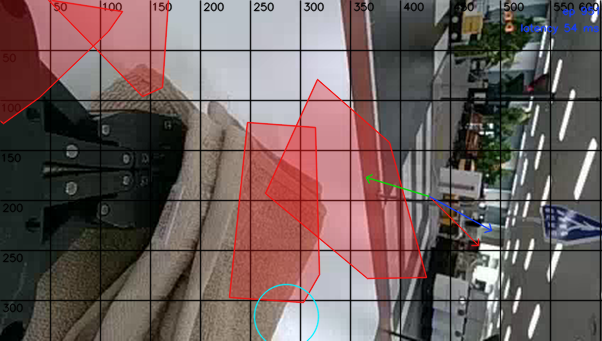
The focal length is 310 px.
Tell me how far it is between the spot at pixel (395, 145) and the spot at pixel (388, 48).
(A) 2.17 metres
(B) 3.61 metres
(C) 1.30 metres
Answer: C
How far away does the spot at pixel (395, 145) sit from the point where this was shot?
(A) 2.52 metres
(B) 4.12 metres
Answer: B
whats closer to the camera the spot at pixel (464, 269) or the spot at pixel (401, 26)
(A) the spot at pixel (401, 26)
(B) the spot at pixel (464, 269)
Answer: A
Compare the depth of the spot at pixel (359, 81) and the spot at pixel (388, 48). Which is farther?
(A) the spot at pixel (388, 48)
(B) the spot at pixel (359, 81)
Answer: A
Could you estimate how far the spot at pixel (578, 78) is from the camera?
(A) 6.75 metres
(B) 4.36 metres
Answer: A
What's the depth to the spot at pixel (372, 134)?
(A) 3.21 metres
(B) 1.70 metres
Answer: A
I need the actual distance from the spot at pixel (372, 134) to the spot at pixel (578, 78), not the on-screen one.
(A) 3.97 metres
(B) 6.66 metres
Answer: B
